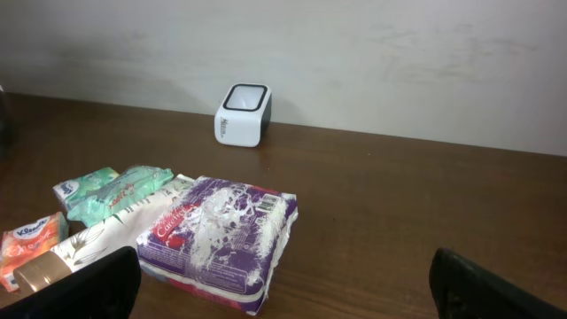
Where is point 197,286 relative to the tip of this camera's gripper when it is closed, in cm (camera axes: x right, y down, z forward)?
(-7.3, 7.8, 15.6)

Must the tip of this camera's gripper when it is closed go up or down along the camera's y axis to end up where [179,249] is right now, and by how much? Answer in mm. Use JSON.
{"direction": "down", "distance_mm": 45}

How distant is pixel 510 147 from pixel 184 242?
2.009 feet

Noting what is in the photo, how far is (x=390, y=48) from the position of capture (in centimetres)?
52.1

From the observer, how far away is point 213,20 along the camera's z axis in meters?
0.583

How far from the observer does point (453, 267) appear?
8.3 cm

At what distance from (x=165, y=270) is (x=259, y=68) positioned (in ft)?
1.507

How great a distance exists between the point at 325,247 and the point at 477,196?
0.850 ft

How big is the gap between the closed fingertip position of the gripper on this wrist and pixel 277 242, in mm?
191

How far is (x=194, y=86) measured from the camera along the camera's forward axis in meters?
0.668

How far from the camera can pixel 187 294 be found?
274 millimetres

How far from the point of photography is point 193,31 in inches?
23.81

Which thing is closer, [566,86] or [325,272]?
[325,272]

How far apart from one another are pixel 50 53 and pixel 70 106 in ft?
0.480

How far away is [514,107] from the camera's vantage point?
51.4cm

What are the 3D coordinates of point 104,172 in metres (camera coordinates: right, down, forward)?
(-0.247, 0.020, 0.401)

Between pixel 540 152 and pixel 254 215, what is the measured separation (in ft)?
1.901

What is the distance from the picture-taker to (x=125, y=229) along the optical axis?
28.8cm

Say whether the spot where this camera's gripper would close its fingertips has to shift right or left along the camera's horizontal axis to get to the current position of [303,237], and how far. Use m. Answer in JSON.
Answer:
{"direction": "right", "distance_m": 0.027}

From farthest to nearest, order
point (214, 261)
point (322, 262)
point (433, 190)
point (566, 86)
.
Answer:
point (566, 86)
point (433, 190)
point (322, 262)
point (214, 261)

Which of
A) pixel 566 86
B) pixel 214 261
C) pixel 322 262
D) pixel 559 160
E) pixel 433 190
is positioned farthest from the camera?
pixel 559 160

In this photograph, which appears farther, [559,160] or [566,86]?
[559,160]

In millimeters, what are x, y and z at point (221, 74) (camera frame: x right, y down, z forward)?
(-133, -185, 636)

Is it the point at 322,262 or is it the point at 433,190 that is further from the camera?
the point at 433,190

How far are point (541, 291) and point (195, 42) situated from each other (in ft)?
2.206

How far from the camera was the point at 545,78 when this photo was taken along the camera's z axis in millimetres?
481

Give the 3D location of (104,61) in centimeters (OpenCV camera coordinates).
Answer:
(-43.3, -23.8, 70.2)
